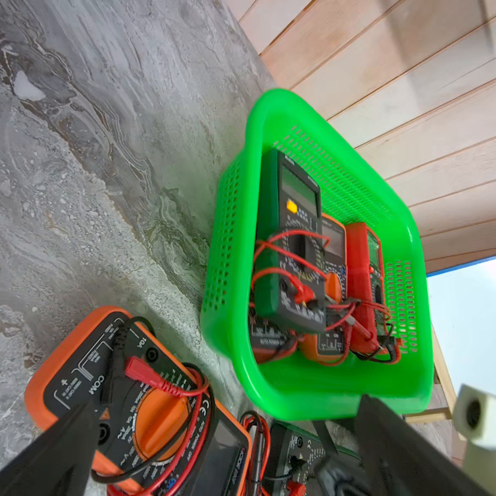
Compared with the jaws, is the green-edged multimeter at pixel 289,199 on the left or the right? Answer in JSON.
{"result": "right"}
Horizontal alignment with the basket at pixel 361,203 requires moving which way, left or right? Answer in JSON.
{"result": "right"}
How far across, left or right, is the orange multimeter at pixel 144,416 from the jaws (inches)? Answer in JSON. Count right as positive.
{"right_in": -2.1}
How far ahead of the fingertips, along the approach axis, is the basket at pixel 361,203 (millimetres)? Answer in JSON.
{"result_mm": 304}
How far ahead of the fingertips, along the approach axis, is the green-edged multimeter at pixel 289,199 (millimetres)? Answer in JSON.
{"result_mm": 195}
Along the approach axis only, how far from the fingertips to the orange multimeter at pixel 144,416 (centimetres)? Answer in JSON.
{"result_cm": 5.4}
